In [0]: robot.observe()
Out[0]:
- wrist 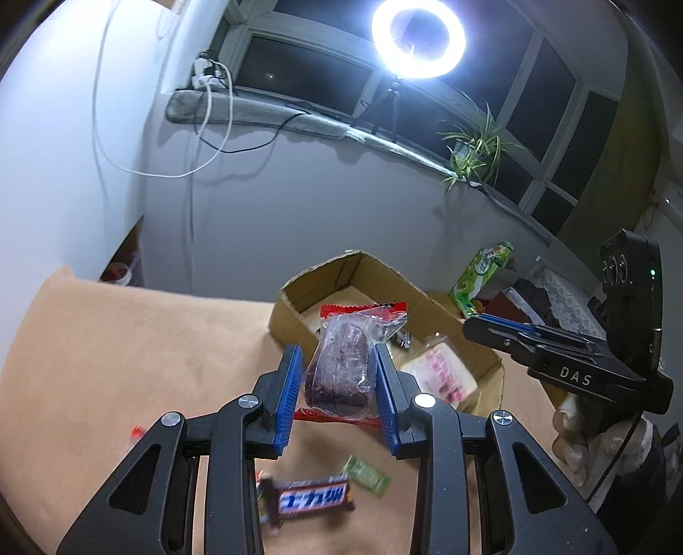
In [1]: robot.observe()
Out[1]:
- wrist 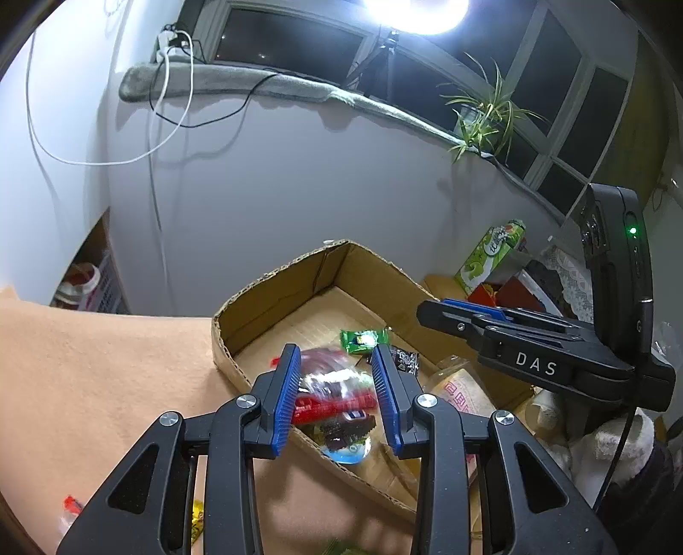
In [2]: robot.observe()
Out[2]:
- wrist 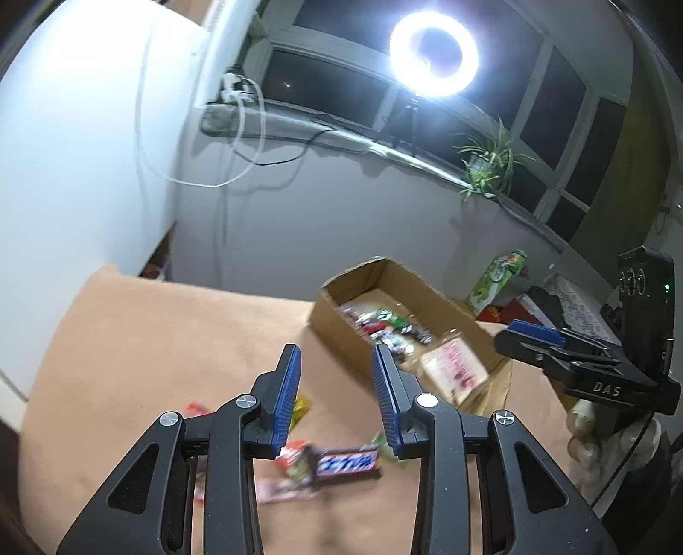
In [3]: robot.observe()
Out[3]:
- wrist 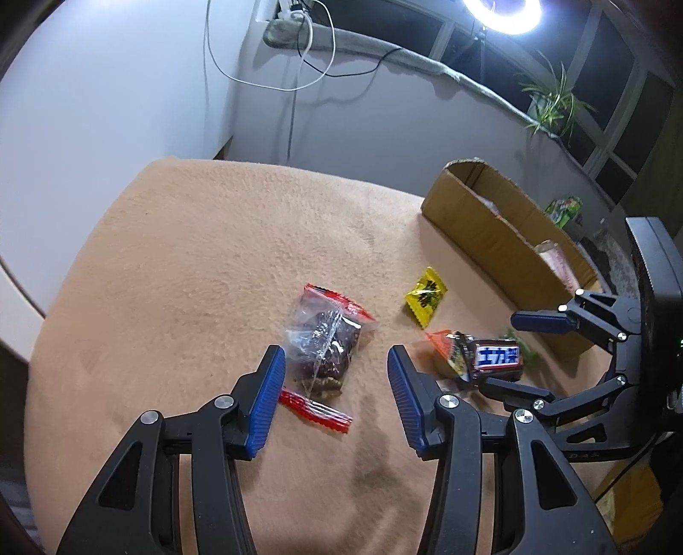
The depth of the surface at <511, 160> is 621 mm.
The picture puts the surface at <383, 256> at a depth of 218 mm.
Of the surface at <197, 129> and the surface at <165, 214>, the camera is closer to the surface at <165, 214>.
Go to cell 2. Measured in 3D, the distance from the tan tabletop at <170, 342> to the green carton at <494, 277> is 1039 mm.
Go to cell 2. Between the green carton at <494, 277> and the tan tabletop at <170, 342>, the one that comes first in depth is the tan tabletop.
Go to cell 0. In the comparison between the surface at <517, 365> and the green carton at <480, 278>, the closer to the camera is the surface at <517, 365>.
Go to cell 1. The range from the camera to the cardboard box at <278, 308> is 220 mm.
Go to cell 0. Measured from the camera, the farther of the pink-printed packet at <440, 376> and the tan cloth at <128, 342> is the pink-printed packet.
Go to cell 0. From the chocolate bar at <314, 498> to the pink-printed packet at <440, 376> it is 174 mm.
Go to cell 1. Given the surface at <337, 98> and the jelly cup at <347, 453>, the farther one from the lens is the surface at <337, 98>.
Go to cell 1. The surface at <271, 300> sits 204 mm from the camera.
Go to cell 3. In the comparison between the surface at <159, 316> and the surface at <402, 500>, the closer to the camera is the surface at <402, 500>.
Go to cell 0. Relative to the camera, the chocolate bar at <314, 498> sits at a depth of 147 mm.
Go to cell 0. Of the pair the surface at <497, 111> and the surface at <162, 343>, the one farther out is the surface at <497, 111>.
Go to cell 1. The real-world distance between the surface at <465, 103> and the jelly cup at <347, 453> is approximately 802 mm.
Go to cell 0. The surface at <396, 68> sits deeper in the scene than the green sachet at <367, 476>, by 310 mm.
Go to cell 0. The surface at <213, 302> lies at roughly 278 mm from the camera.
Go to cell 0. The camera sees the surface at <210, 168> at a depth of 526 mm.
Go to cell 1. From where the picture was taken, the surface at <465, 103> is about 535 mm away.
